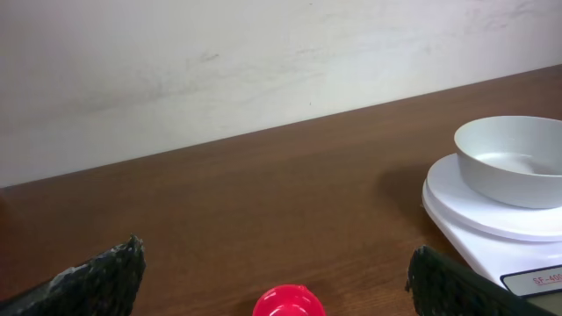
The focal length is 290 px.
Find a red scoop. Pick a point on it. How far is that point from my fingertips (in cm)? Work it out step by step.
Where the fingertips would meet: pixel (278, 259), depth ≈ 9.5 cm
Red scoop: pixel (287, 301), depth ≈ 24.5 cm
Ahead = object depth - fingertip depth = 24.5 - 9.5 = 15.0 cm
Right of the fingertips ≈ 0.6 cm
Down from the fingertips ≈ 9.0 cm
Distance = sqrt(ahead^2 + right^2 + down^2) = sqrt(15.0^2 + 0.6^2 + 9.0^2) = 17.5 cm
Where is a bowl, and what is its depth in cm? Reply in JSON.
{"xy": [507, 145], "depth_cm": 32.4}
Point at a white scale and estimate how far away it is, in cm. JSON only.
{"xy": [504, 236], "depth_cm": 25.2}
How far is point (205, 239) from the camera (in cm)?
36.2
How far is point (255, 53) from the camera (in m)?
0.56
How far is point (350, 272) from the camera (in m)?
0.28
